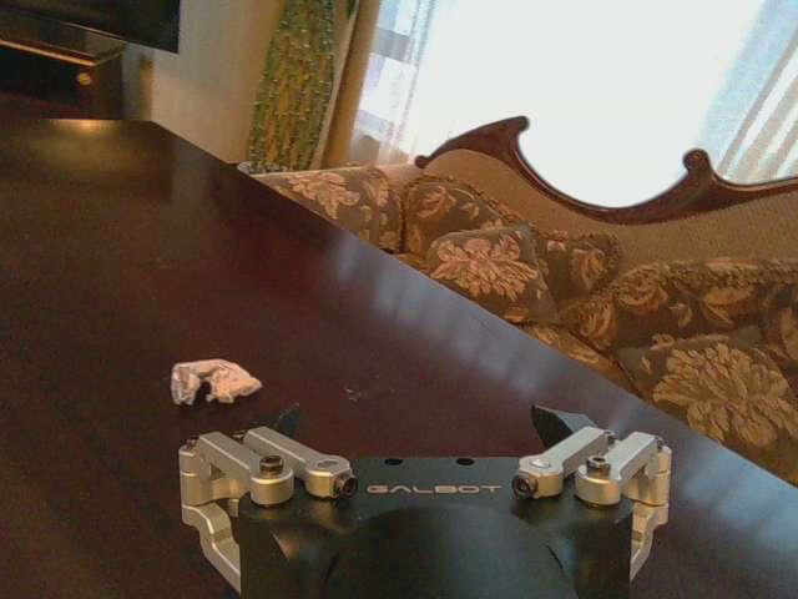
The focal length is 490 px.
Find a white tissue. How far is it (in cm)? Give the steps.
Location: (228, 379)
Edges: (171, 382), (257, 380)
Size in pixels = √((257 - 171)² + (382 - 380)²) = 86 px
Actual size ≈ 5.2 cm
Depth = focal length × actual size / size in pixels = 490 × 5.2 / 86 = 29.6 cm
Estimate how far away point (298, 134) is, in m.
2.029
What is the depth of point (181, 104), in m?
2.471
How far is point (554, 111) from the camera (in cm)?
212.2
